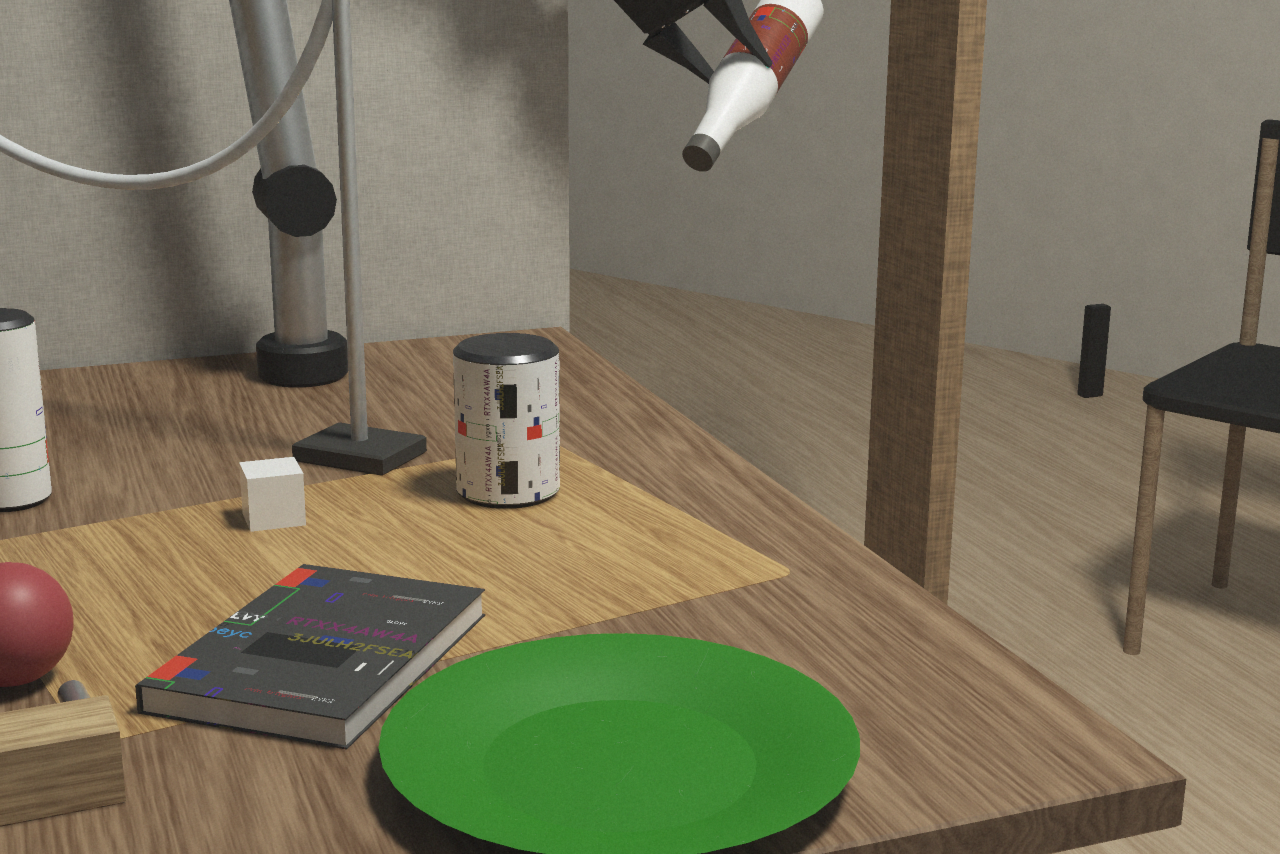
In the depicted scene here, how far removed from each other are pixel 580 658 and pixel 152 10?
2.756 ft

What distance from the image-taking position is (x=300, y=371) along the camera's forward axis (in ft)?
4.88

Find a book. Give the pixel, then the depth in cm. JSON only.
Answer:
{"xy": [314, 655], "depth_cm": 93.4}

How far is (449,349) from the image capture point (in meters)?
1.62

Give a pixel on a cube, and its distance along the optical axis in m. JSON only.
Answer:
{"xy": [272, 494], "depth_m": 1.158}

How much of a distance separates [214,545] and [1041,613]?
2.17 m

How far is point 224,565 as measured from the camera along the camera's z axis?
1102 mm

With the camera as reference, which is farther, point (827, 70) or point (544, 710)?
point (827, 70)

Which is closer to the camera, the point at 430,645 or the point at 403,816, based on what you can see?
the point at 403,816

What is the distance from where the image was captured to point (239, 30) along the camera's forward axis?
4.652ft

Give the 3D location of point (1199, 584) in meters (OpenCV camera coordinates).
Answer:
(1.033, 0.291, 3.185)

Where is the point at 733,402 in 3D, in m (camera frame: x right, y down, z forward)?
(0.233, -0.061, 4.293)

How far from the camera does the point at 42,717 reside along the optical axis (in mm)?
815

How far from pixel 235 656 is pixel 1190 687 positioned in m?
2.17

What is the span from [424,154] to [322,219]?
0.621ft

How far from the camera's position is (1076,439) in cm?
402.4

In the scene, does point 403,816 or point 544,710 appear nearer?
point 403,816

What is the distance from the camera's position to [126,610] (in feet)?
3.39

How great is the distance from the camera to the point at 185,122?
153.6 cm
